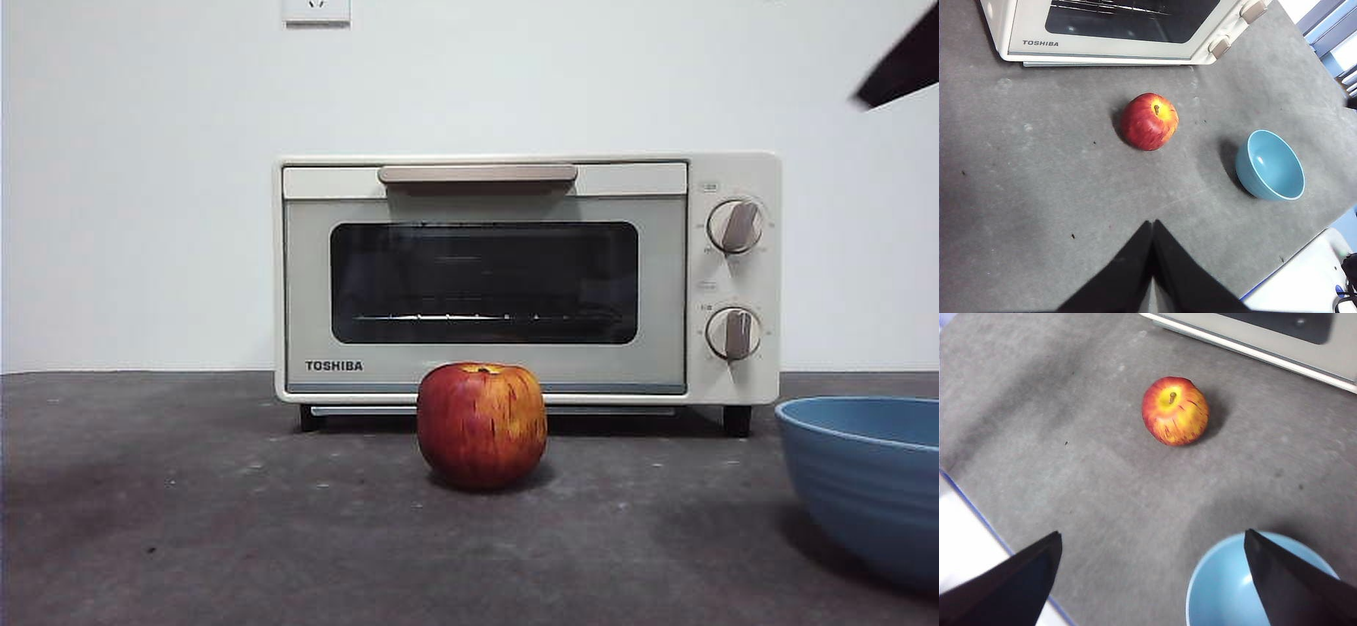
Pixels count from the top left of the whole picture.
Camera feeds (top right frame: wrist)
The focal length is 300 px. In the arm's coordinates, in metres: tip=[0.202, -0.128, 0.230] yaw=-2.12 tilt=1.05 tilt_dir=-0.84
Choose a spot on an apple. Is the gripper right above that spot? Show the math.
Apple: pixel (1149, 121)
Going straight down, the gripper lands at: (1053, 308)
Offset right in the image ≈ 0.065 m
Offset up in the image ≈ 0.204 m
Image right, in the arm's axes = (cos(yaw), sin(yaw)) = (cos(-2.12), sin(-2.12)) = (-0.522, -0.853)
Image up, in the arm's axes = (-sin(yaw), cos(yaw)) = (0.853, -0.522)
Move = offset right × image right + offset up × image up = 0.065 × (-0.522, -0.853) + 0.204 × (0.853, -0.522) = (0.140, -0.162) m
Goal = tip + move = (0.202, -0.128) + (0.140, -0.162) = (0.342, -0.290) m
Length of the move = √(0.140² + (-0.162)²) = 0.214 m
Lined up (within 0.02 m)? 0.214 ≥ 0.02, so no
